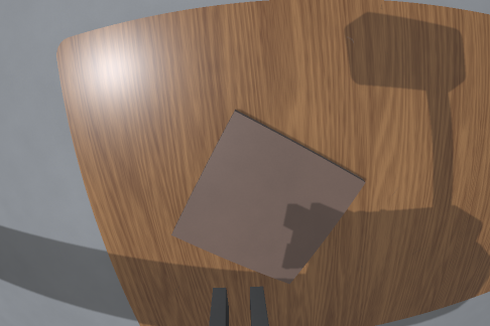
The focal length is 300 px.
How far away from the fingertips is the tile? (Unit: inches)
Around 2.8 inches to the tile.
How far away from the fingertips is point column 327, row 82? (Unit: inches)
Around 4.6 inches to point column 327, row 82.
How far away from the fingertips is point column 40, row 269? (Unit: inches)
Around 7.9 inches to point column 40, row 269.
